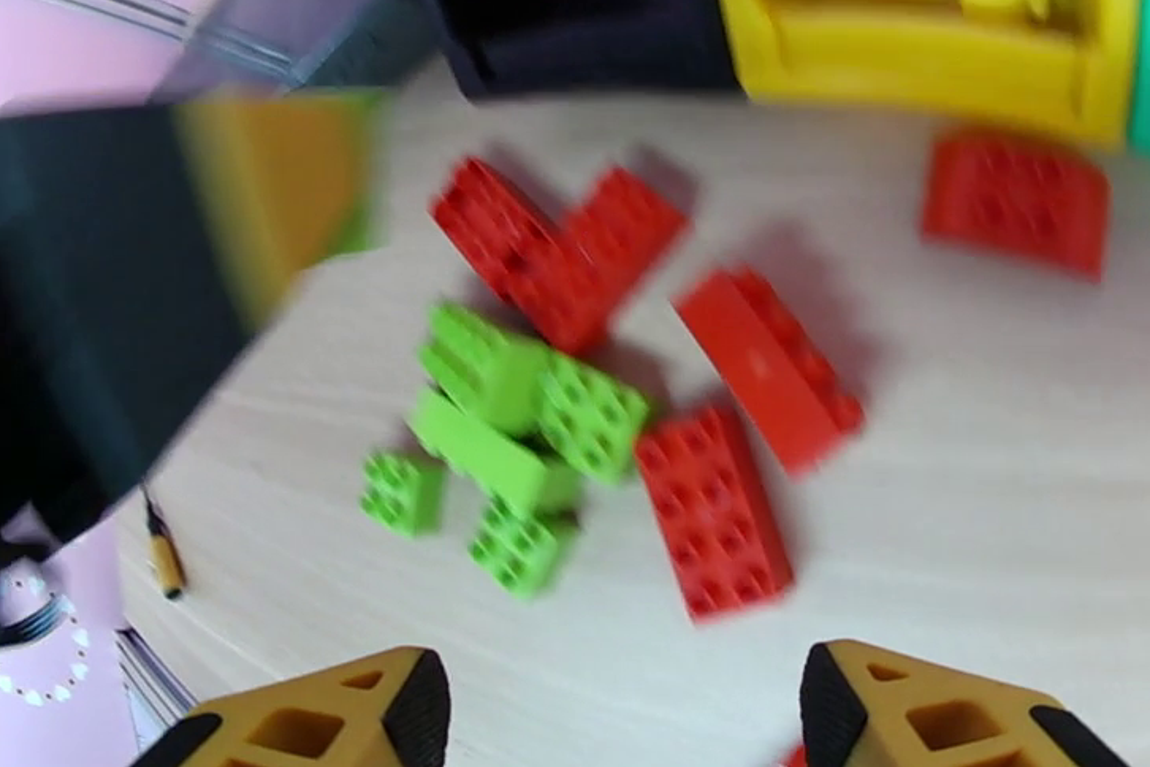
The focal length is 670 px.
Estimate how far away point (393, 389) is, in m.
0.303
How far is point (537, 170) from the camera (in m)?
0.270
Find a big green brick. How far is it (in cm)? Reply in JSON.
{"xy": [529, 480], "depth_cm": 22.0}
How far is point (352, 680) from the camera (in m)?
0.076
